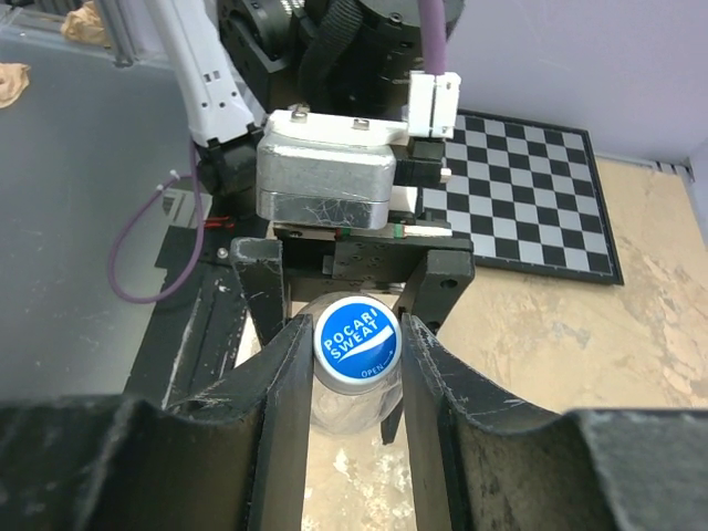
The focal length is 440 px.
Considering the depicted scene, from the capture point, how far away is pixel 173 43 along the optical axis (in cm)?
42.0

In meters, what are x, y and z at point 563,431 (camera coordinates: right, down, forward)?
(0.016, 0.013, 0.034)

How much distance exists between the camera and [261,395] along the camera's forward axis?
0.261ft

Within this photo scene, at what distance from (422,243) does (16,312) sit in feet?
1.767

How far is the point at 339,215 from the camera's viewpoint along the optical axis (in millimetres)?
136

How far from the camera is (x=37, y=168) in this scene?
601 mm

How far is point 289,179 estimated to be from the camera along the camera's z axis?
129 mm

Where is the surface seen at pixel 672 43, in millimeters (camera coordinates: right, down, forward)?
(466, -344, 647)

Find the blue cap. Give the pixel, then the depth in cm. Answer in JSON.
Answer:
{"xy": [356, 346], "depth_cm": 13.1}

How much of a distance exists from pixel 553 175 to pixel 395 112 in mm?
586

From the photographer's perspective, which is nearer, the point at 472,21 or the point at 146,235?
the point at 146,235

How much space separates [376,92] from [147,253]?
0.466 m

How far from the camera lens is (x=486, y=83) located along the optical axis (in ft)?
2.401

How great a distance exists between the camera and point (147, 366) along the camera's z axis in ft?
1.627

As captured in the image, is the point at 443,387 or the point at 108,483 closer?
the point at 108,483

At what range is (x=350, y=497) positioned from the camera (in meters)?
0.465

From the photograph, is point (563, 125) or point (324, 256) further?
point (563, 125)

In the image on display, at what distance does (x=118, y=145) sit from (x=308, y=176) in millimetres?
637
